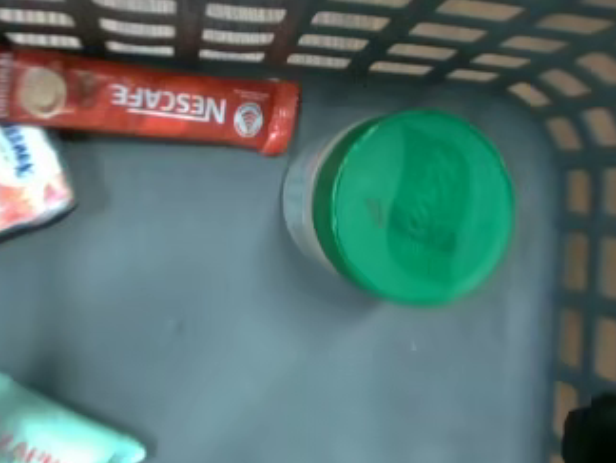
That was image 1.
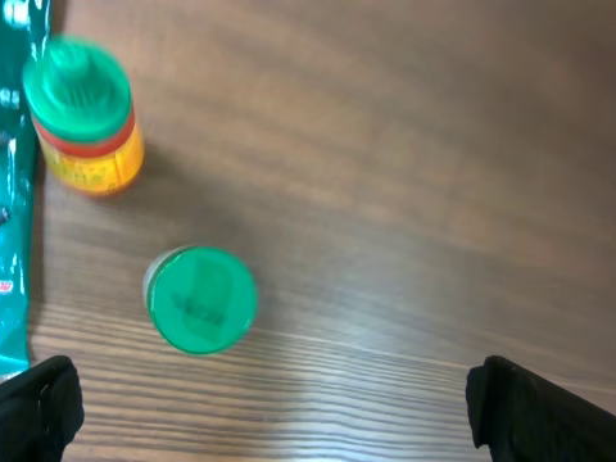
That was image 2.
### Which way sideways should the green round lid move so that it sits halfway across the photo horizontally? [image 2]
right

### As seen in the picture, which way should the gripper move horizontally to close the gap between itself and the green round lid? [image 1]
right

